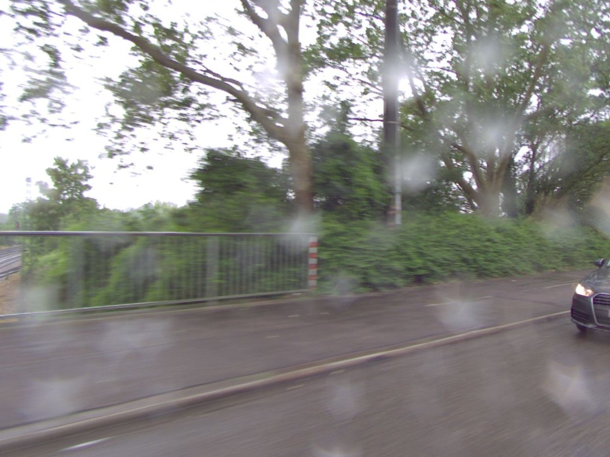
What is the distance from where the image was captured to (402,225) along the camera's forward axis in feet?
38.4

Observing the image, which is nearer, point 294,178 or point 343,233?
point 343,233

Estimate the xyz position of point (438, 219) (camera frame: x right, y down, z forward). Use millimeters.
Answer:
(3751, -249, 13450)

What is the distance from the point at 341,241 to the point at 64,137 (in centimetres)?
778

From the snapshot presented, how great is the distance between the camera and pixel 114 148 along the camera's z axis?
1589cm

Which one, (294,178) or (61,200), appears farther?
(61,200)

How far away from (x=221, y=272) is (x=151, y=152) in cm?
753

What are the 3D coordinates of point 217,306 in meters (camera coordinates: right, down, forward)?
(-1.43, 1.23, 8.09)

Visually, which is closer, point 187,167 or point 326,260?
point 326,260

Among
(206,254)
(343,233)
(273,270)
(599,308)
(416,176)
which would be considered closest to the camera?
(599,308)

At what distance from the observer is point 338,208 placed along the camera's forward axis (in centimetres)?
1109

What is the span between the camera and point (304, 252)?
9.87 metres

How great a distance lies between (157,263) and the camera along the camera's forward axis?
25.1 feet

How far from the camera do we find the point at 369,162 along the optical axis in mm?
11705

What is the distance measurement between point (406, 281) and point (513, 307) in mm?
3258

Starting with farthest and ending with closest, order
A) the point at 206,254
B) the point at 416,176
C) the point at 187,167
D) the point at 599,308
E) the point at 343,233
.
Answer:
1. the point at 416,176
2. the point at 187,167
3. the point at 343,233
4. the point at 206,254
5. the point at 599,308

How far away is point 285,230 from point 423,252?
3.72 metres

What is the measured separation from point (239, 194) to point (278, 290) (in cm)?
187

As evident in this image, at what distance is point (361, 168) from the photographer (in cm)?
1094

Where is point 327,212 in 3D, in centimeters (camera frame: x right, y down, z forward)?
(51, -35, 1100)

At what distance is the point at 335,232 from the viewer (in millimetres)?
10302

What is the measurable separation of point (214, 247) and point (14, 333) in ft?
100

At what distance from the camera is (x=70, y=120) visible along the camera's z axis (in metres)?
13.1
